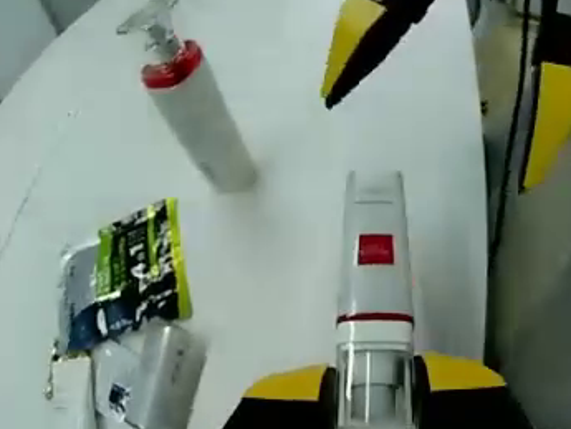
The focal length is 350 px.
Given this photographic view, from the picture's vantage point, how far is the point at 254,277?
0.260 meters

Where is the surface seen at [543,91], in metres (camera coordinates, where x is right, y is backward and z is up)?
(0.084, -0.089, 0.041)

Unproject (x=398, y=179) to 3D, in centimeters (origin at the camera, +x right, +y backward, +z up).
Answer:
(5.4, -16.4, 1.7)

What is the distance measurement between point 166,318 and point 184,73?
17.9 centimetres

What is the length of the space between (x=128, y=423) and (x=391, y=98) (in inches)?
14.13

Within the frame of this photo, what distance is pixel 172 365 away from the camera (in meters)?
0.218

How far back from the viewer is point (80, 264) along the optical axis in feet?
1.033

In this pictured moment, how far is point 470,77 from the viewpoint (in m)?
0.309

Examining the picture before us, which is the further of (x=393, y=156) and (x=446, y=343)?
(x=393, y=156)

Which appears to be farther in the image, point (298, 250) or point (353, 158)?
point (353, 158)

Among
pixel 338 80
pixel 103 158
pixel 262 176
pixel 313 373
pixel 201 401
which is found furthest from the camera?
pixel 103 158

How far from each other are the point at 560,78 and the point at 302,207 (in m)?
0.214

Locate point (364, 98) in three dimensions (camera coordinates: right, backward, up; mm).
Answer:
(76, -328, 115)

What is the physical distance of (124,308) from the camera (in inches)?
10.76

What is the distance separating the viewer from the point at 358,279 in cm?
12.9

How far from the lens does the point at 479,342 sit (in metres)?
0.189

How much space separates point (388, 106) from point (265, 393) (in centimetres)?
29.1

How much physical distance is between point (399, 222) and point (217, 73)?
359 mm

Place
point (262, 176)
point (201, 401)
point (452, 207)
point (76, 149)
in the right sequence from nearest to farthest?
point (201, 401)
point (452, 207)
point (262, 176)
point (76, 149)

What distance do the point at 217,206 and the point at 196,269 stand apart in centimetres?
5.9

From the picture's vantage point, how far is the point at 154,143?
38.0cm

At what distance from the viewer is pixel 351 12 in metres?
0.124

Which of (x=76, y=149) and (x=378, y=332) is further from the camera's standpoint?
(x=76, y=149)
